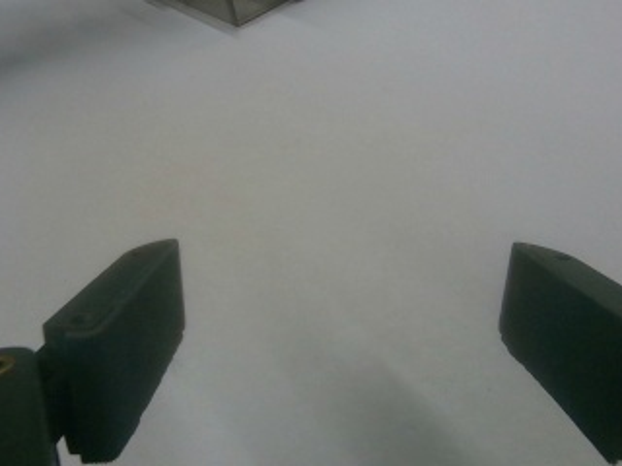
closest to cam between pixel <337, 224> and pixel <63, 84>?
pixel <337, 224>

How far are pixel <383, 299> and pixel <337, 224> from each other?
about 4.2 cm

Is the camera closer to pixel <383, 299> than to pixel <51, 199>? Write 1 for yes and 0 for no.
1

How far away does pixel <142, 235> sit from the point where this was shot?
about 19.4 cm

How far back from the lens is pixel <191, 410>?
about 14.3 cm

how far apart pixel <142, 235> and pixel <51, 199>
about 6.3 cm

